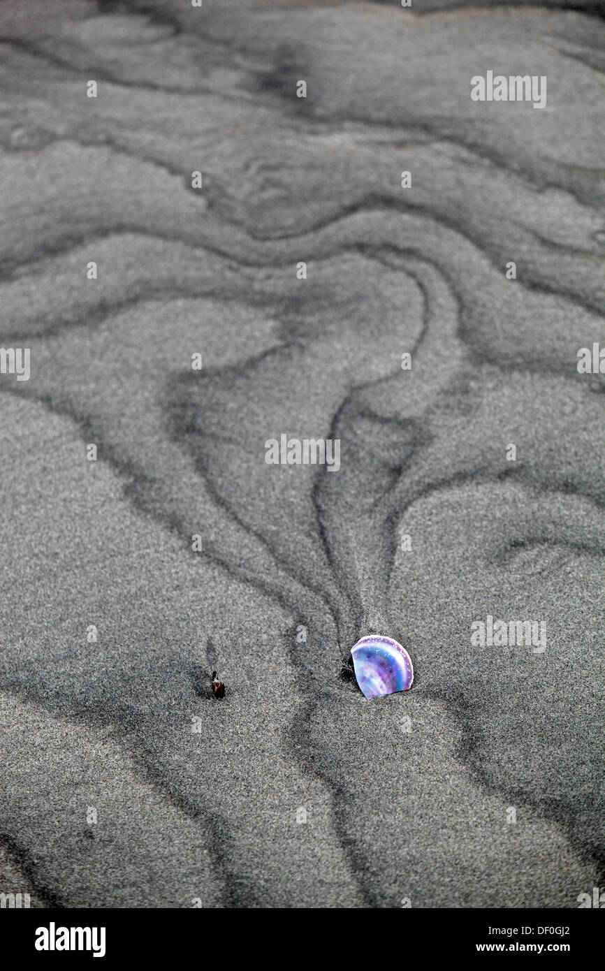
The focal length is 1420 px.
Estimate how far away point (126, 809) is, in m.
1.000
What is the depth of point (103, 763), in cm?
101.8
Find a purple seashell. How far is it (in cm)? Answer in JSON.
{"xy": [381, 666], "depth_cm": 103.5}
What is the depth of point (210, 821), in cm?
99.1
